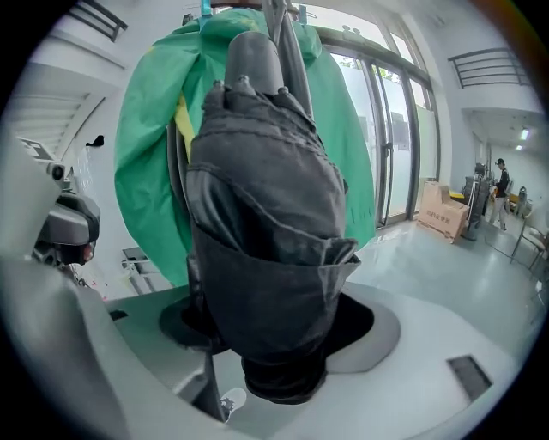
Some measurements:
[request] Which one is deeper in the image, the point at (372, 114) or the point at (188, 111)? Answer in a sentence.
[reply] Given the point at (188, 111) and the point at (372, 114), the farther one from the lens is the point at (372, 114).
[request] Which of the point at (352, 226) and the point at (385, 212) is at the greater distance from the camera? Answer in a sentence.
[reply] Of the point at (352, 226) and the point at (385, 212), the one farther from the camera is the point at (385, 212).
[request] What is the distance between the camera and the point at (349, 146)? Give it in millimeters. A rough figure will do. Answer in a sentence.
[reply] Judging by eye, the point at (349, 146) is 247 millimetres from the camera.
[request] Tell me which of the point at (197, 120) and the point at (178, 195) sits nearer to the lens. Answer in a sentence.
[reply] Looking at the point at (197, 120) and the point at (178, 195), the camera sits closer to the point at (197, 120).
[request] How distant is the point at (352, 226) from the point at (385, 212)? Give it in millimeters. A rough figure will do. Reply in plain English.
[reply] Straight-line distance, the point at (385, 212) to the point at (352, 226): 2010 millimetres.
